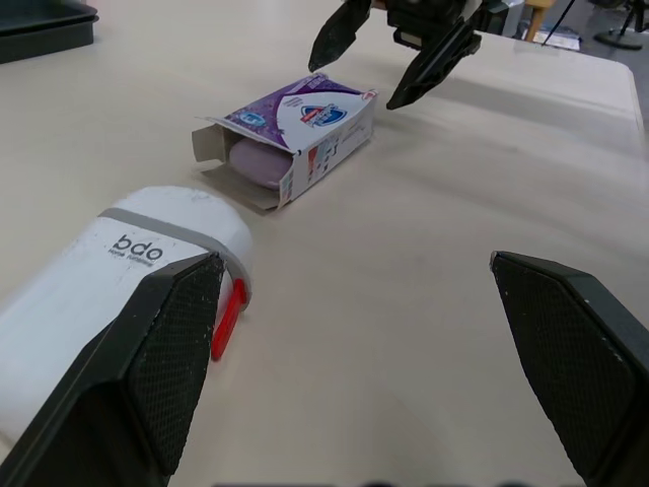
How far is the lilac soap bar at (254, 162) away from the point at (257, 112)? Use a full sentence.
The distance from the lilac soap bar at (254, 162) to the point at (257, 112) is 1.5 in.
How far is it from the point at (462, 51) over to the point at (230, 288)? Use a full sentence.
A string stretched from the point at (462, 51) to the point at (230, 288) would measure 9.8 in.
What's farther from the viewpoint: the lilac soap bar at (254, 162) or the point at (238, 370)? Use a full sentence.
Of the lilac soap bar at (254, 162) and the point at (238, 370), the one with the larger depth is the lilac soap bar at (254, 162).
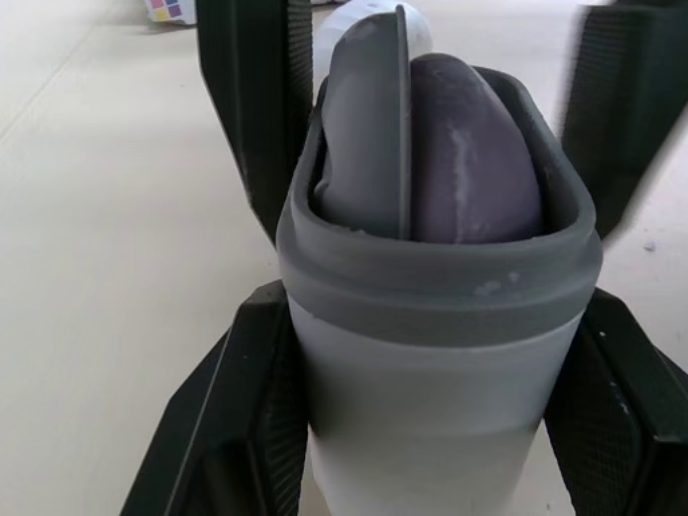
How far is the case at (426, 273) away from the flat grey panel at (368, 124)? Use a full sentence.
The distance from the case at (426, 273) to the flat grey panel at (368, 124) is 0.8 in.
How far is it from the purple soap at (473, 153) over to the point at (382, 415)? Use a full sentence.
A string stretched from the purple soap at (473, 153) to the point at (382, 415) would measure 1.4 in.
